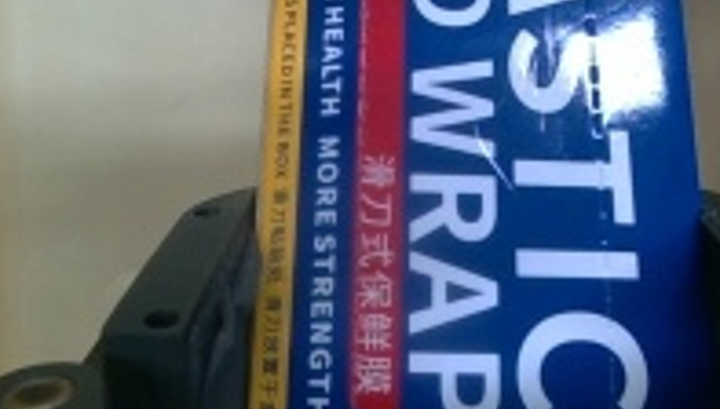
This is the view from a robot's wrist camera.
Query: distance camera the plastic wrap box at 491,213
(A) 3.6 inches
(B) 1.7 inches
Result: A
Query: Would point 465,220 be more than 1 inch from the camera in this shot?
(A) Yes
(B) No
Result: A
Query: Please report the distance between the lens and point 184,31.
(A) 9.0 inches
(B) 19.8 inches
(C) 43.4 inches
Result: A
Query: What's the range from the camera to point 254,381?
(A) 3.4 inches
(B) 4.8 inches
Result: A
Query: Checking: how far is the plastic wrap box at 491,213 from point 184,31?
(A) 0.8 inches
(B) 6.4 inches
(C) 3.2 inches
(D) 1.6 inches
Result: B
